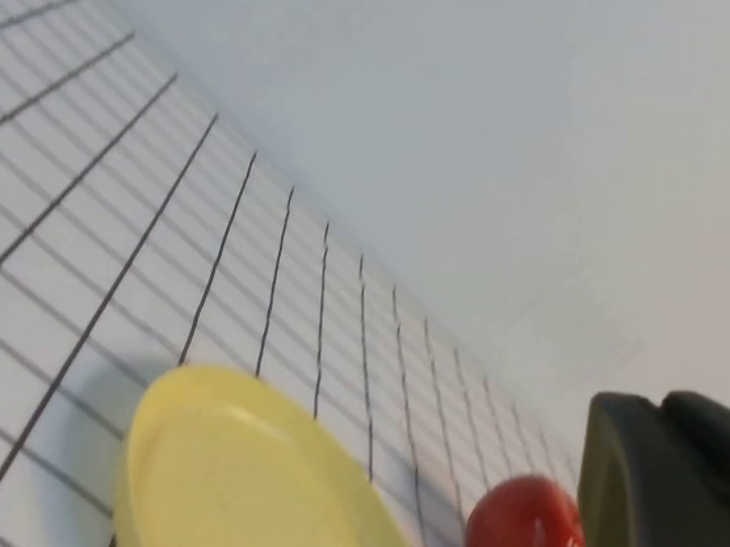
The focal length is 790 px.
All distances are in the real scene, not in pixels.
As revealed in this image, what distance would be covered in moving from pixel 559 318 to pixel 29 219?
0.616 meters

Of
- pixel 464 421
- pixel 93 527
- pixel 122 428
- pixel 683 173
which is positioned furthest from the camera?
pixel 683 173

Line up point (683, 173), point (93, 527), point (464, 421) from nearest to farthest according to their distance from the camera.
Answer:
point (93, 527) < point (464, 421) < point (683, 173)

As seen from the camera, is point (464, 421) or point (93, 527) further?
point (464, 421)

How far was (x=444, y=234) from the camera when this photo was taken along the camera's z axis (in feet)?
2.698

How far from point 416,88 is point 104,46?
28.3 cm

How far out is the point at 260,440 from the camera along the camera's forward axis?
413 mm

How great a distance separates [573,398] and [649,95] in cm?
34.9

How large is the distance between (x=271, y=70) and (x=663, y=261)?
455 millimetres

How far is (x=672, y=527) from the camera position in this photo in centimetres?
7.8

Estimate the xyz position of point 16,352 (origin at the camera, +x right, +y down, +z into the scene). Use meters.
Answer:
(-0.144, 0.033, 0.326)

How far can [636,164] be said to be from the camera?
2.626 feet

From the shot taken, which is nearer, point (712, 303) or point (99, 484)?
point (99, 484)

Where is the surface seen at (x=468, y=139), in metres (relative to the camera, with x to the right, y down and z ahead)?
(0.101, -0.131, 0.780)

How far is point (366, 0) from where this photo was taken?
0.717 metres

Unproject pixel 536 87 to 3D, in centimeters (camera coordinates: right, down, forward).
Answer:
(16.2, -17.7, 76.1)

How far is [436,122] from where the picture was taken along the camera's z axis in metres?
0.771

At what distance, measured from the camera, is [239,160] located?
0.703 meters

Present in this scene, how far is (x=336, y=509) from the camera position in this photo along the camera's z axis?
424mm

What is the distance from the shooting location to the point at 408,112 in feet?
2.510

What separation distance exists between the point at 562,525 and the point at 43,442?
1.015ft

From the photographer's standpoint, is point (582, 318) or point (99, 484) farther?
point (582, 318)

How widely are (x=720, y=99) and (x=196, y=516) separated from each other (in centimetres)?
65.3
